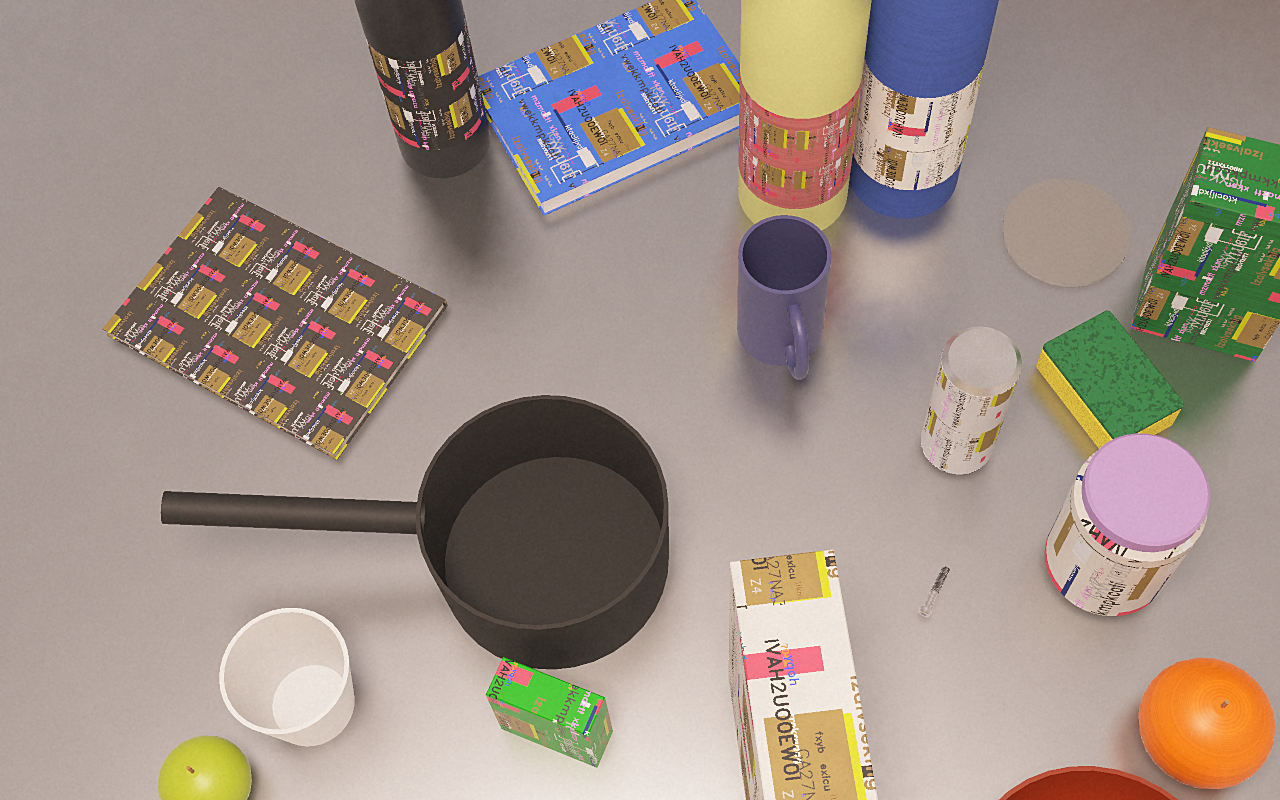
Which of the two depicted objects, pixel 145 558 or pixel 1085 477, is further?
pixel 145 558

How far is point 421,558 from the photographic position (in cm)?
116.2

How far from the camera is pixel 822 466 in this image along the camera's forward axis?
1.18 meters

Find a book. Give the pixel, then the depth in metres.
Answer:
[613,100], 1.315 metres

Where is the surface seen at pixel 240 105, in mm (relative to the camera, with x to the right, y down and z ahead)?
(-338, -249, 1354)

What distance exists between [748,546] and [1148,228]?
1.362ft

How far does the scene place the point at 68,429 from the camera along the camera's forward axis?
1.22 m

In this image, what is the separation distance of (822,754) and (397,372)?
515 mm

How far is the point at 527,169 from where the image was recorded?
128.8 centimetres

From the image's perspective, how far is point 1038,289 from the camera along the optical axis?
4.064ft

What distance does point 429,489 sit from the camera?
109.5cm

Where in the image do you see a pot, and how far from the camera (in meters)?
[512,528], 1.165 meters

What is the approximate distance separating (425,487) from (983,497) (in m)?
0.40

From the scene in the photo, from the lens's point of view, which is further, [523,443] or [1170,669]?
[523,443]

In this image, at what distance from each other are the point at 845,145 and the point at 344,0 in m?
0.49

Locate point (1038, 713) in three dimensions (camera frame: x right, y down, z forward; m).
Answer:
(0.271, 0.214, 1.090)

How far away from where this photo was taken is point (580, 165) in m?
1.29

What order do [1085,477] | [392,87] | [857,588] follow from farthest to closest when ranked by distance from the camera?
[392,87]
[857,588]
[1085,477]

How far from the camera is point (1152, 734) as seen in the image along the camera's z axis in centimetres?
102.9
